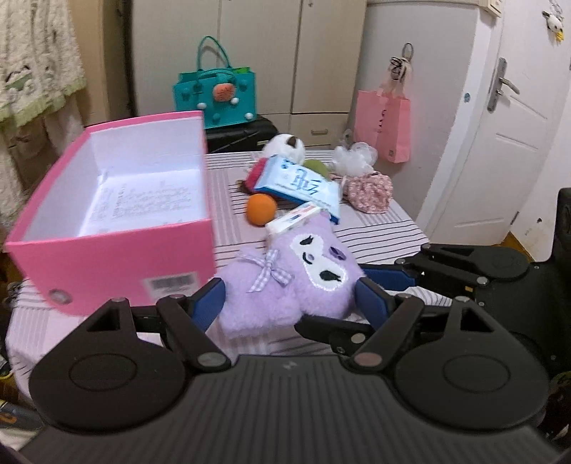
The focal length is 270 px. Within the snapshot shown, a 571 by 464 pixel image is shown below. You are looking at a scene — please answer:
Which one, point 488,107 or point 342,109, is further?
point 342,109

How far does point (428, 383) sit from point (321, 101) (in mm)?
1363

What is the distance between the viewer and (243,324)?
0.14 m

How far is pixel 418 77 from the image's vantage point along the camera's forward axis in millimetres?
847

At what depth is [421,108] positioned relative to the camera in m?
0.88

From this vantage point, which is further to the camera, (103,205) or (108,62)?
(108,62)

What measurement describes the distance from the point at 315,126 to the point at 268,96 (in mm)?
316

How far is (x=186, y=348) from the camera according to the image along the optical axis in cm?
6.4

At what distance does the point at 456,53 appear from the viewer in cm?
63.6

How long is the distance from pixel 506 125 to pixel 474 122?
0.793ft

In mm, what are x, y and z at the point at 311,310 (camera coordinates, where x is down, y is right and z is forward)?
(52, 13, 147)

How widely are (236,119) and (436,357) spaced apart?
3.338ft

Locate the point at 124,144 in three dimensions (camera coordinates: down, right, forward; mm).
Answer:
(-128, -277, 377)

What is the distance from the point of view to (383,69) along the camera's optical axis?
1038 millimetres

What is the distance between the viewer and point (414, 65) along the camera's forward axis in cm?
84.9

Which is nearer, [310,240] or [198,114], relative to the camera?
[310,240]

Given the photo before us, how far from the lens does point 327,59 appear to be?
1102mm
